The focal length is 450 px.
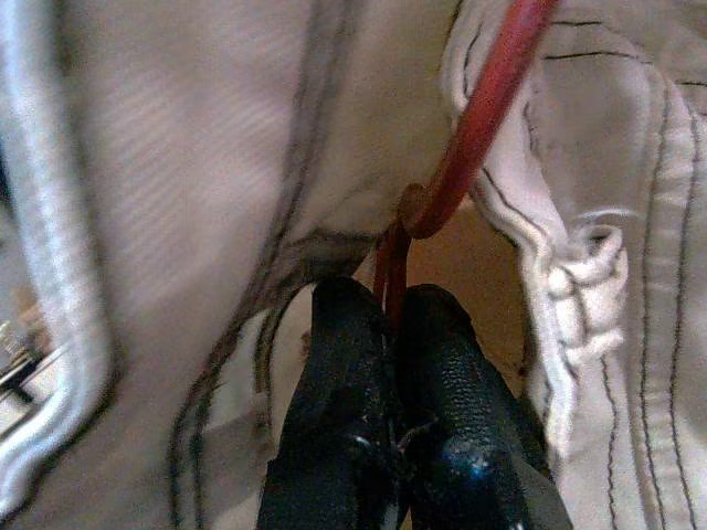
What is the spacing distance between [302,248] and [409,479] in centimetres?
4.3

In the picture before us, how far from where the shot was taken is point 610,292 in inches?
2.97

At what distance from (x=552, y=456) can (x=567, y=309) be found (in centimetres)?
2.5

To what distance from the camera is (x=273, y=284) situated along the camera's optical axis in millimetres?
83

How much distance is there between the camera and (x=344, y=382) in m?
0.06

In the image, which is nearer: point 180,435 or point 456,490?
point 456,490

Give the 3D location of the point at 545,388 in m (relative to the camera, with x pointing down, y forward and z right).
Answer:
(0.019, 0.069, 0.029)

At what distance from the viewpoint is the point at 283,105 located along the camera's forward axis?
0.204ft

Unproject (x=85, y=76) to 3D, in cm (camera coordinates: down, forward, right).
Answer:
(-2.5, 6.1, -3.6)

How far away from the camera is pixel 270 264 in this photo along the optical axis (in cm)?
7.8

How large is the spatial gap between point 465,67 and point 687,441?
91 millimetres

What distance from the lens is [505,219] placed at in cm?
7.3

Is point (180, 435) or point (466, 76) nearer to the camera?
point (466, 76)

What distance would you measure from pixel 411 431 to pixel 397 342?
0.56 inches

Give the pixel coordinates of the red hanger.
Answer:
(475, 122)

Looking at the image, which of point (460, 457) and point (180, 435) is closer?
point (460, 457)

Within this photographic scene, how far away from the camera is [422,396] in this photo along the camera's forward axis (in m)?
0.07

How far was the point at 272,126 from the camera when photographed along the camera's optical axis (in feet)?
0.21
